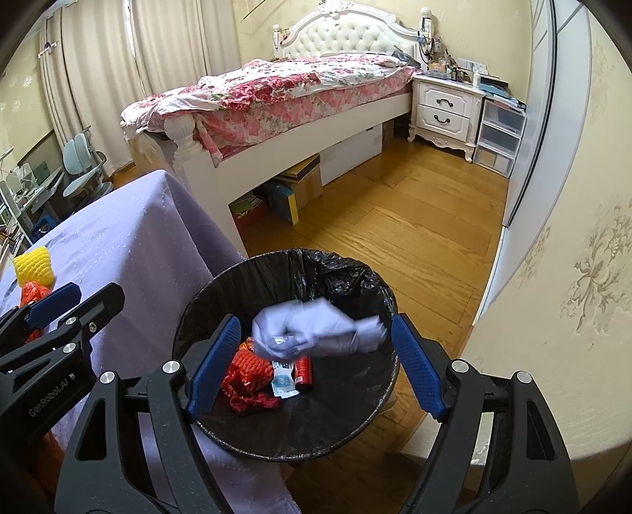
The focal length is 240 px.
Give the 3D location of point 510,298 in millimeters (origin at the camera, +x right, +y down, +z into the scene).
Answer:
(399, 89, 382)

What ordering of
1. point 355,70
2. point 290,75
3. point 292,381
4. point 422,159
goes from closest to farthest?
point 292,381, point 290,75, point 355,70, point 422,159

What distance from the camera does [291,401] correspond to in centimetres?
27.6

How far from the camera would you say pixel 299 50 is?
1987 millimetres

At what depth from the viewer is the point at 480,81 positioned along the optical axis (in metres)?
1.106

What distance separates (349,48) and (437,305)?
2.317m

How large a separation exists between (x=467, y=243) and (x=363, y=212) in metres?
0.502

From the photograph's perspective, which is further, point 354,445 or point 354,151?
point 354,151

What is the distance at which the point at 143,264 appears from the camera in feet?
0.677

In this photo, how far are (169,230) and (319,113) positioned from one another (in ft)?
2.939

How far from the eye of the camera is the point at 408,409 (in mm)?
544

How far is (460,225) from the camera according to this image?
39.63 inches

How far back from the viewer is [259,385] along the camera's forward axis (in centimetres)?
27.4

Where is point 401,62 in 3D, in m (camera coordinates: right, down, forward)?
(0.570, -1.300, 1.190)

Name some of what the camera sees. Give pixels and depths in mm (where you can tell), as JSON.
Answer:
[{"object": "bin", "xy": [221, 431], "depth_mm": 189}, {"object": "blurred pale wad", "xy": [316, 328]}]

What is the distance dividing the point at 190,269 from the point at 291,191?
2.434 ft

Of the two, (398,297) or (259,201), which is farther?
(259,201)

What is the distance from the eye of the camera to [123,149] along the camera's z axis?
76.26 inches
